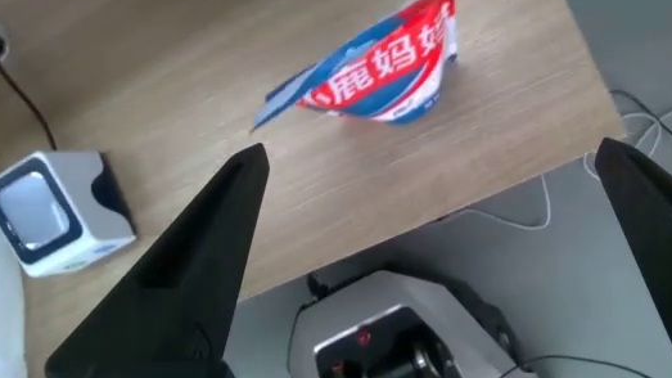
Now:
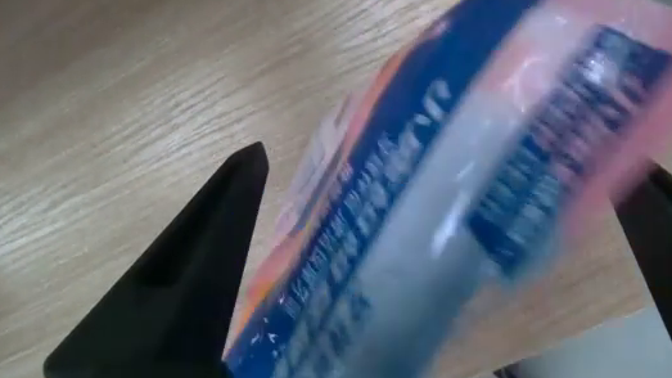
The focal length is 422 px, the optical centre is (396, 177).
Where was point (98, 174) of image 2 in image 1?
[230, 82]
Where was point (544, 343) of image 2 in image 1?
[495, 188]
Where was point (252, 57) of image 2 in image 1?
[326, 13]
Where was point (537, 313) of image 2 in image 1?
[491, 167]
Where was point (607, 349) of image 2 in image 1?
[612, 337]
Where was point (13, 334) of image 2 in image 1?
[168, 183]
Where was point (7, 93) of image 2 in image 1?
[183, 35]
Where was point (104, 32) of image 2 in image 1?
[243, 0]
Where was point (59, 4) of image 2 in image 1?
out of view
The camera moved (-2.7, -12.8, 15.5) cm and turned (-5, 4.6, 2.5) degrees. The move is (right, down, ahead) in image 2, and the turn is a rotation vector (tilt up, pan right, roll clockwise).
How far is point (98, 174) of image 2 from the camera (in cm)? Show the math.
In image 1: (230, 82)
Lens distortion: small
With the camera's turn undone = (230, 82) rotated by (5, -4.6, -2.5) degrees = (180, 47)
Shift in y = 47 - 174 = -127 px
Pixels from centre = 47 - 177 = -130 px
Depth = (focal length * move down - pixels from centre * move ahead) / shift = (422 * (-12.8) - (-130) * 15.5) / (-127) = (-5401.6 - (-2015)) / (-127) = -3386.6 / (-127) = 26.7 cm
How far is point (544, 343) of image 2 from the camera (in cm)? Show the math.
In image 1: (495, 188)
Lens distortion: small
With the camera's turn undone = (495, 188) rotated by (5, -4.6, -2.5) degrees = (460, 148)
Shift in y = 148 - 343 = -195 px
Pixels from centre = 148 - 177 = -29 px
Depth = (focal length * move down - pixels from centre * move ahead) / shift = (422 * (-12.8) - (-29) * 15.5) / (-195) = (-5401.6 - (-449.5)) / (-195) = -4952.1 / (-195) = 25.4 cm
